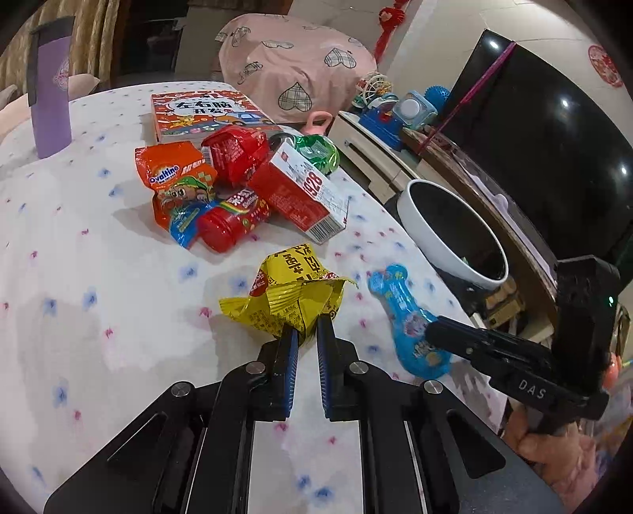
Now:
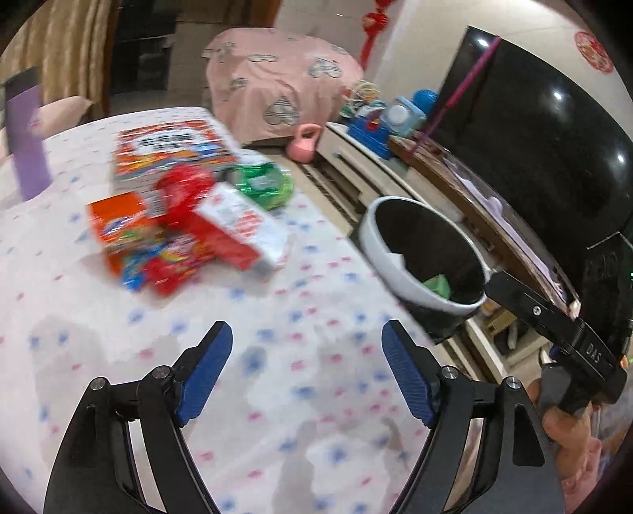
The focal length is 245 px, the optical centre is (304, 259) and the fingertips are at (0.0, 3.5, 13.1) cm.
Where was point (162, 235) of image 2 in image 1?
[214, 191]
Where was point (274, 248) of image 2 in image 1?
[336, 210]
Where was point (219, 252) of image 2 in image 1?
[281, 209]
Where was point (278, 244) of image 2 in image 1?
[338, 207]
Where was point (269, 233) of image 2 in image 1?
[330, 196]
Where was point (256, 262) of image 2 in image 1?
[318, 222]
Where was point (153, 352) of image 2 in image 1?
[213, 311]
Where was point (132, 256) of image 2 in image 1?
[181, 209]
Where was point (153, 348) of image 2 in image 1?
[213, 306]
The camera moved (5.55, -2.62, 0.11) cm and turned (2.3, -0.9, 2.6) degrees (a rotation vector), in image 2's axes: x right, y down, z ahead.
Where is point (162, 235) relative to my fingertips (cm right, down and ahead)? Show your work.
Match in image 1: (214, 191)
Lens distortion: too large to triangulate
Depth by eye ≈ 19.8 cm
Right of the camera ≈ -13.1 cm
Down from the camera ≈ -2.2 cm
Offset = (right, down, depth) - fingertips = (-13.1, -2.2, 19.8) - (0.0, 3.5, 13.1) = (-13.1, -5.7, 6.7) cm
Between the fingers? no
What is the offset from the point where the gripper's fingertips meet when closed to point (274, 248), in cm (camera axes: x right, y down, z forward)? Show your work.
Match in image 1: (336, 210)
Lens distortion: small
Without the rotation = (336, 210) rotated by (-2.3, 0.9, -2.6) degrees = (338, 219)
Disparity in x = 338 - 274 = 64 px
Pixels from centre = 338 - 304 = 34 px
Depth = (focal length * move right - pixels from centre * move ahead) / disparity = (245 * 5.55 - 34 * 0.11) / 64 = (1359.75 - 3.74) / 64 = 1356.01 / 64 = 21.2 cm
Right of the camera = (x - centre x) * depth / focal length = (274 - 304) * 21.2 / 245 = -2.6 cm
Down from the camera = (y - centre y) * depth / focal length = (248 - 259) * 21.2 / 245 = -1.0 cm
Offset = (right, down, depth) - fingertips = (-2.6, -1.0, 21.2) - (0.0, 3.5, 13.1) = (-2.6, -4.5, 8.1) cm
Between the fingers? no
